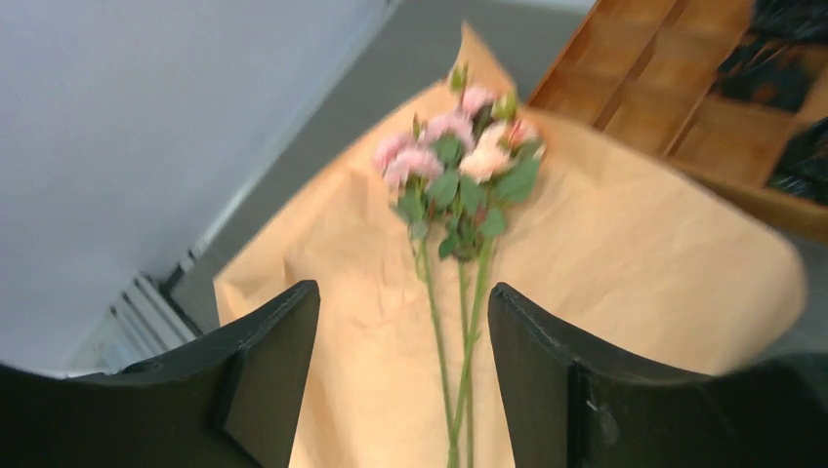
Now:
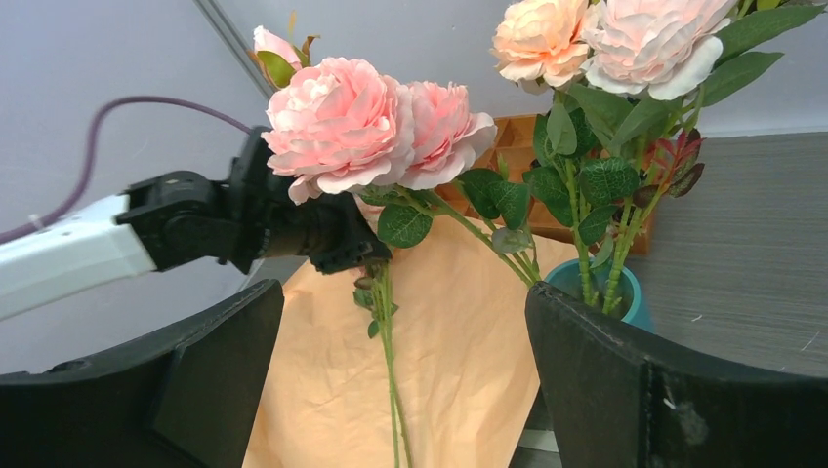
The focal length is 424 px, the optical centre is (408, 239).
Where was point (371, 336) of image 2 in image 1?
[442, 259]
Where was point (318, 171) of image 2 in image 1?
moved
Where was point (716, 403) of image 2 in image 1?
on the gripper
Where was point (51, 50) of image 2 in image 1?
out of view
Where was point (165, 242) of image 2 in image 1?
moved
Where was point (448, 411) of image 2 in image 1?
hidden
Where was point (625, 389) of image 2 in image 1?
on the gripper
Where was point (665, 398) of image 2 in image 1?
on the gripper
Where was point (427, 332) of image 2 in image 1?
[509, 273]
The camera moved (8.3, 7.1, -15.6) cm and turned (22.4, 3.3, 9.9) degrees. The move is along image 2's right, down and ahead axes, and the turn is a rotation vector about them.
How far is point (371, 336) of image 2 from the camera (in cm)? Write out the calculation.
In image 1: (442, 259)
Lens distortion: small
With the camera's turn undone = (442, 259) rotated by (-22.4, -3.3, -9.9) degrees = (438, 431)
Parallax in y = 431 - 336 = 95 px
Pixels from centre = 431 - 239 = 192 px
Depth = (focal length * move down - pixels from centre * move ahead) / parallax = (424 * 7.1 - 192 * (-15.6)) / 95 = (3010.4 - (-2995.2)) / 95 = 6005.6 / 95 = 63.2 cm
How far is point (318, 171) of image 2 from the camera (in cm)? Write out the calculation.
In image 1: it moved, so can't triangulate
Depth by eye: about 18.6 cm
